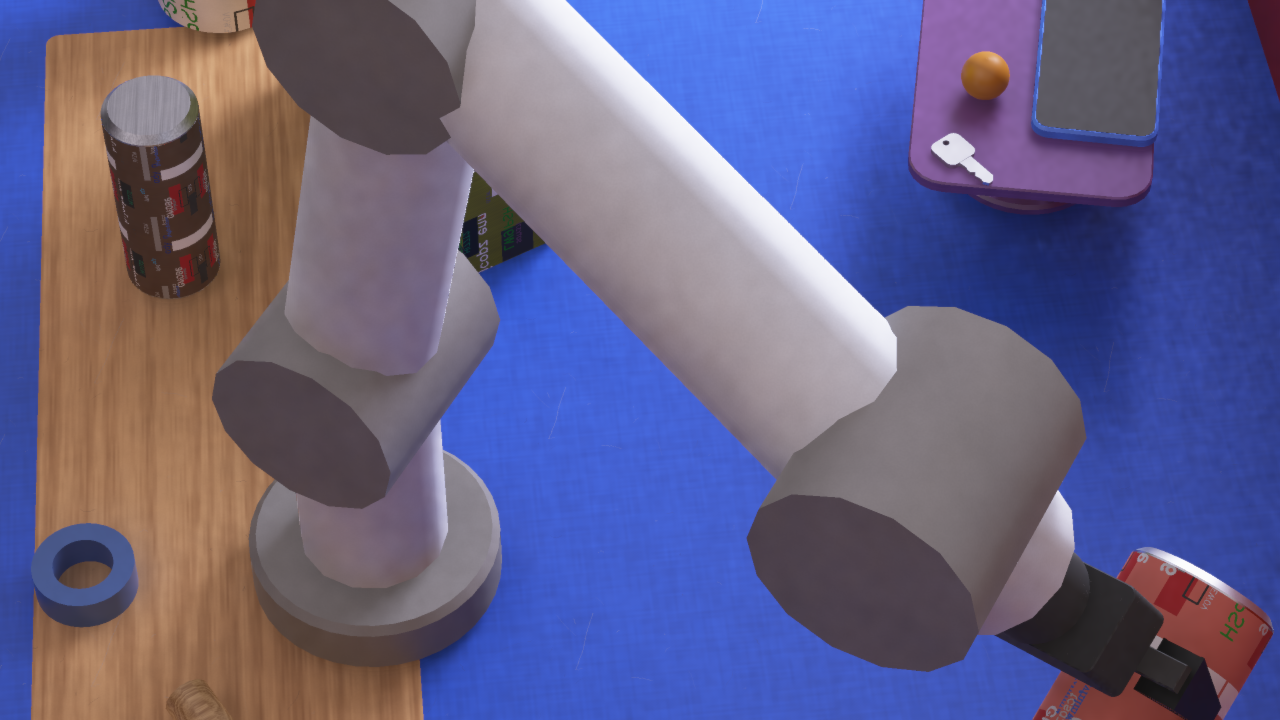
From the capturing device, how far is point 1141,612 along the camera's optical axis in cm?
146.3

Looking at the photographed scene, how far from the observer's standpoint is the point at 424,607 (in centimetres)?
176.0

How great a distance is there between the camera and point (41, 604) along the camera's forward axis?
5.899 feet

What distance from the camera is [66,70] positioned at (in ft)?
6.75

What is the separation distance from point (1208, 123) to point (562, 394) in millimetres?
433

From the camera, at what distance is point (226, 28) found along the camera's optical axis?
206.7 cm

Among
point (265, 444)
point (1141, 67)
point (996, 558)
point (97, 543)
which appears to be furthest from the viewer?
point (1141, 67)

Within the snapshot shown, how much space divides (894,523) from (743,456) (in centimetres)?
56.1

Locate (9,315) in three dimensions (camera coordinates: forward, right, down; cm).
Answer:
(193.3, -35.6, -2.5)

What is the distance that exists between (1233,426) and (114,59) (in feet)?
2.31

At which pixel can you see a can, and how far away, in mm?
[161,186], 1864 mm

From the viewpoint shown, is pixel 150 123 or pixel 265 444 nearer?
pixel 265 444

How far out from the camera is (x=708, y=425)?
1882mm

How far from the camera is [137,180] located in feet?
6.11

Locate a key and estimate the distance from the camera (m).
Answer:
[960, 157], 1.889 m

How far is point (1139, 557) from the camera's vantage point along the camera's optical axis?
156.3 cm

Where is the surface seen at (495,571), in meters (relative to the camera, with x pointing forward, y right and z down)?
(1.792, -0.076, 0.111)

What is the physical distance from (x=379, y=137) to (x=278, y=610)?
395mm

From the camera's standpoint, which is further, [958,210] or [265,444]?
[958,210]
